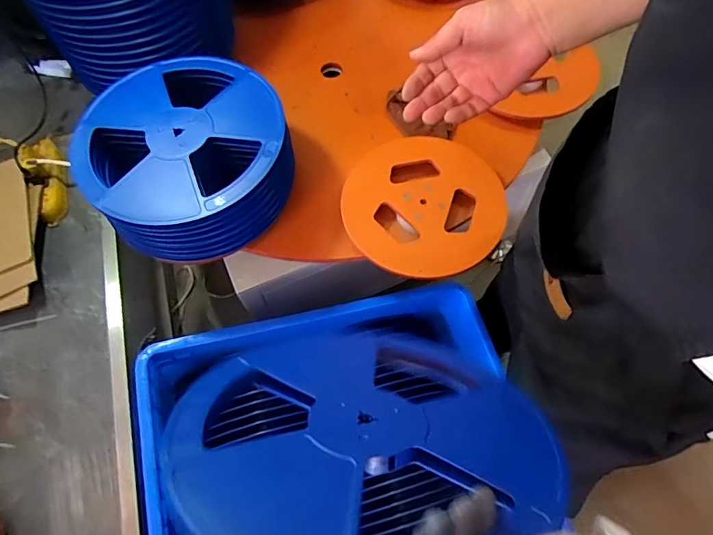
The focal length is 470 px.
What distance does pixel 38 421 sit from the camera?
74.2 cm

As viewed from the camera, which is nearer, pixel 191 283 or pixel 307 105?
pixel 307 105

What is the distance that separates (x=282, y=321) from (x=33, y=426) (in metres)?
0.413

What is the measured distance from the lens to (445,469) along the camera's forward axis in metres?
0.372

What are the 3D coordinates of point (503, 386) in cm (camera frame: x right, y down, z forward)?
(15.0, 12.2, 48.4)

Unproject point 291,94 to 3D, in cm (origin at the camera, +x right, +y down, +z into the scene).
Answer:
(-13.0, -34.8, 95.0)

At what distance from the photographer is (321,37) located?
3.312 ft

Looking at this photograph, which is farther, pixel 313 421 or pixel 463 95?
pixel 463 95

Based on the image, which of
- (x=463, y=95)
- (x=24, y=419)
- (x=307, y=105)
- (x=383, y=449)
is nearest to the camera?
(x=383, y=449)

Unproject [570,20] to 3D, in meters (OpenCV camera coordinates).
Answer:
(0.172, -0.198, 0.381)

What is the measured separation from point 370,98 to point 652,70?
0.764 meters

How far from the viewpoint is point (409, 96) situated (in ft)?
1.546

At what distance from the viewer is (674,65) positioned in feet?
0.793

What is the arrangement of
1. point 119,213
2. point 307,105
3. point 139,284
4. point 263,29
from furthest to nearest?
point 139,284
point 263,29
point 307,105
point 119,213

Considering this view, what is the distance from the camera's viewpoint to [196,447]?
0.364 meters

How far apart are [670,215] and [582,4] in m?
0.231

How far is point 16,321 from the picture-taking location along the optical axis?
32.38 inches

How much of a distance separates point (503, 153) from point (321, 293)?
0.507m

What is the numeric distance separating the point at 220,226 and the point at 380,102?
46.2cm

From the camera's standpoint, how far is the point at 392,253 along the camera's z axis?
29.98 inches

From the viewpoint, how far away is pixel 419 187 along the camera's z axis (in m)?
0.816

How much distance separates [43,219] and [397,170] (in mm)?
667

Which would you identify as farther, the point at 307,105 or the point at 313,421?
the point at 307,105
